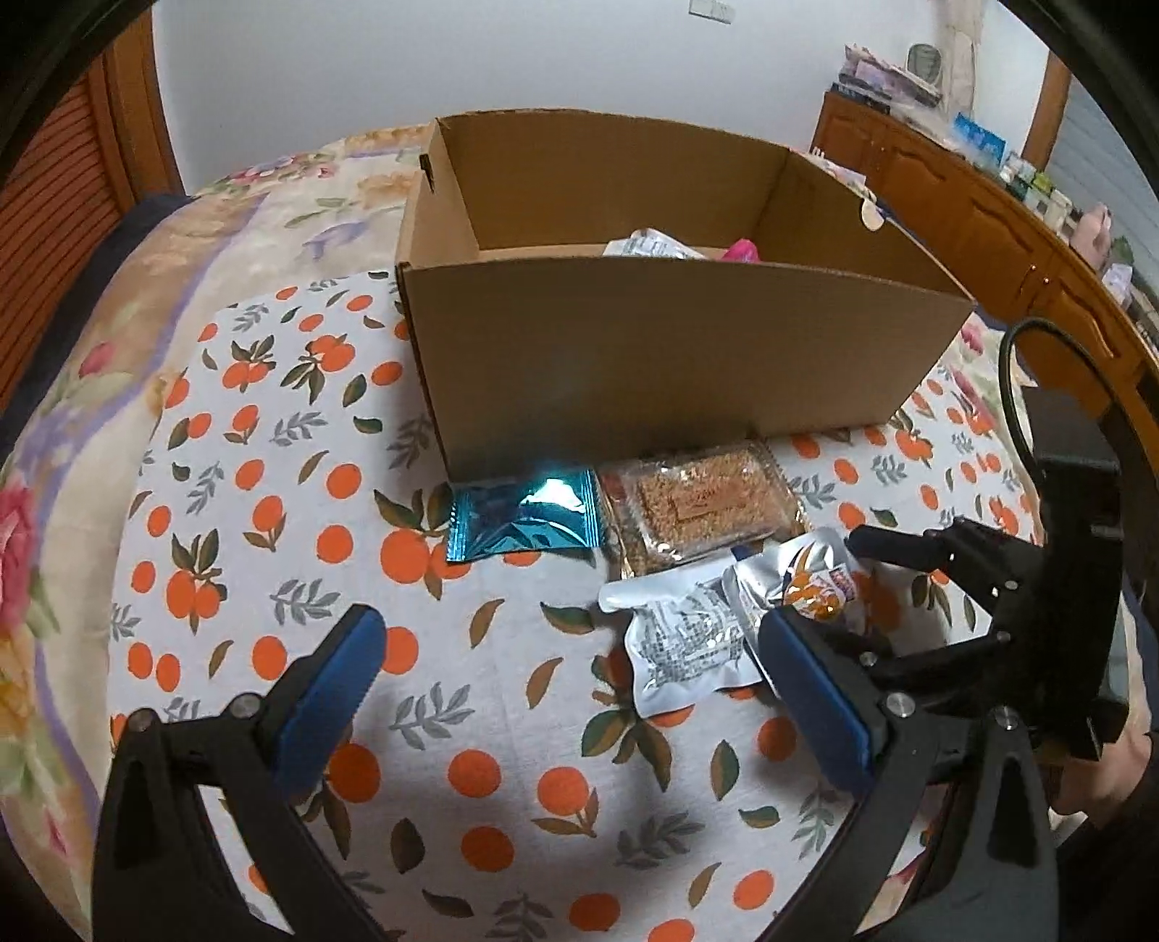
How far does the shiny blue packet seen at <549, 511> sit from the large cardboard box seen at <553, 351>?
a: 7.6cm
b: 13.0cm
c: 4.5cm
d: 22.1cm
a
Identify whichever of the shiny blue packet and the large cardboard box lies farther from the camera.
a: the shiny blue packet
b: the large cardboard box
a
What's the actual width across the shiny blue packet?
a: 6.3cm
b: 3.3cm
b
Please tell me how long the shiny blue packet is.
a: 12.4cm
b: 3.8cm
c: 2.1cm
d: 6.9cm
d
